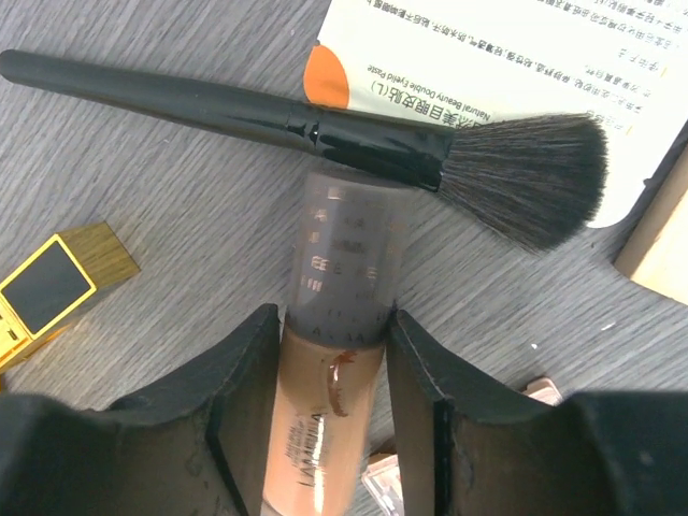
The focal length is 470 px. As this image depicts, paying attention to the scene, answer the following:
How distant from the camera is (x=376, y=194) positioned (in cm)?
12.0

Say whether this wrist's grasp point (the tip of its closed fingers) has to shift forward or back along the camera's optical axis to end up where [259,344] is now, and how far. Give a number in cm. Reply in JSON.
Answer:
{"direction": "back", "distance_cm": 4.0}

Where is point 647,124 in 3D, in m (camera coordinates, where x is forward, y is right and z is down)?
(0.120, 0.079, -0.035)

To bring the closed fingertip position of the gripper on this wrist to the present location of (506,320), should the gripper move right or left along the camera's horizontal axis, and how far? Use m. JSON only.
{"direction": "right", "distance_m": 0.055}

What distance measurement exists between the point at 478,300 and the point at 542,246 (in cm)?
3.0

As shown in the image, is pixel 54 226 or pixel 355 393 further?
pixel 54 226

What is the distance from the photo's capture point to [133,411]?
2.63 inches

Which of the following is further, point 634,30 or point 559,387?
point 559,387

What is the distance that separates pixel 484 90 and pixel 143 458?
119 mm

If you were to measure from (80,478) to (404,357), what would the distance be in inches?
2.96

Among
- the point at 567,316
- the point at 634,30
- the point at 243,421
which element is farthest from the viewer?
the point at 567,316

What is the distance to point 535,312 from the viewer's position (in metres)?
0.142

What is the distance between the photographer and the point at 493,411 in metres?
0.069

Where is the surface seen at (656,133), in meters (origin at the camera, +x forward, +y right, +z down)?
(0.120, 0.081, -0.032)

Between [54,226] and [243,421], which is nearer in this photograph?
[243,421]

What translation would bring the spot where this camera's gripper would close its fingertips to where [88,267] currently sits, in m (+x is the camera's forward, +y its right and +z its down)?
(0.002, -0.080, -0.017)

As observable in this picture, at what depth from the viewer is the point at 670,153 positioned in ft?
0.403

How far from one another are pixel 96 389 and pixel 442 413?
0.558 feet

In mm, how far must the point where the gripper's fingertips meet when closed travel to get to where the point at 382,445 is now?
53

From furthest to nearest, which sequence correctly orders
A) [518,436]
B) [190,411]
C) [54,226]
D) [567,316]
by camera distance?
[54,226] > [567,316] > [190,411] > [518,436]

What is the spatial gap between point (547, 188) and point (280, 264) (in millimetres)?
86

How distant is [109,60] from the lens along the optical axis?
153mm

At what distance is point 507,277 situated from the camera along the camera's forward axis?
14.2 centimetres

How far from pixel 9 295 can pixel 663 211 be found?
20.3cm

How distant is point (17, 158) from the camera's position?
0.559ft

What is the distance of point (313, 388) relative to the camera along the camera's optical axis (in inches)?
5.26

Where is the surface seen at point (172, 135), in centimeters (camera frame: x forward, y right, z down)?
(15.5, -5.7, -4.1)
